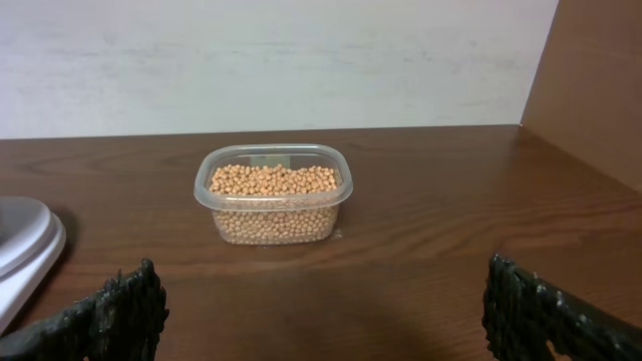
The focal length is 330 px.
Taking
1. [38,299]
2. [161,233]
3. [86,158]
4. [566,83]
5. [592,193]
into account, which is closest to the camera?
[38,299]

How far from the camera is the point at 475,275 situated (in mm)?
319

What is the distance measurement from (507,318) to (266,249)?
0.288 meters

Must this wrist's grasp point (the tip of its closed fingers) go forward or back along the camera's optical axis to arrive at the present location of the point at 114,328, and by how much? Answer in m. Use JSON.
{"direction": "back", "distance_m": 0.019}

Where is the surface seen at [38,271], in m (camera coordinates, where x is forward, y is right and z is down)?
(0.282, -0.244, 0.081)

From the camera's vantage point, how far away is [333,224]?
0.347 metres

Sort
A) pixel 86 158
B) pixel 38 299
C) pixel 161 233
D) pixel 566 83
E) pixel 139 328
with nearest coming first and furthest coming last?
1. pixel 139 328
2. pixel 38 299
3. pixel 161 233
4. pixel 86 158
5. pixel 566 83

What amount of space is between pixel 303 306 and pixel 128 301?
8.77 inches

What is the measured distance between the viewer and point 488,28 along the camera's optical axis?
58.7cm

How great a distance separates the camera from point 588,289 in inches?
12.09

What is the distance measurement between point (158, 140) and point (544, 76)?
735 millimetres

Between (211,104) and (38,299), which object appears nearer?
(38,299)

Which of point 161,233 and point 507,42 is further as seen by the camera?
point 507,42

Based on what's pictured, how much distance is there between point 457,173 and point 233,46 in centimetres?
41.0

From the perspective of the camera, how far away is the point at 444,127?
0.656 metres

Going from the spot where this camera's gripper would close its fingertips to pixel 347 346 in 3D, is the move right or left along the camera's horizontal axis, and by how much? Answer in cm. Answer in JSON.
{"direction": "right", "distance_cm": 2.4}

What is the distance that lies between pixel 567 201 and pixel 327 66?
1.365 ft

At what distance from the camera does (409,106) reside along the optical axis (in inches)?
25.06

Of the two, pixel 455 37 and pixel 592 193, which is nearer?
pixel 592 193

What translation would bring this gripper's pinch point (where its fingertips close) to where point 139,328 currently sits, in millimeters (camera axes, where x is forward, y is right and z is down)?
(-10, -47, 5)

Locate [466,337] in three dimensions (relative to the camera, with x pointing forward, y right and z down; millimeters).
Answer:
(262, 121, 129)

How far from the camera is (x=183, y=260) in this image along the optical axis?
12.95 inches

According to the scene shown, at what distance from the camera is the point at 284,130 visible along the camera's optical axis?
617 mm

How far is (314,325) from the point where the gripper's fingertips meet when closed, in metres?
0.195

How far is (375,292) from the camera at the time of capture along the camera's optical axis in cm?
30.0

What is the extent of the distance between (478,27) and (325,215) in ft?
1.616

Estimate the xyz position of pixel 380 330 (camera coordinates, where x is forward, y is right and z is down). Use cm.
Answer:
(26.6, 5.2, 12.5)
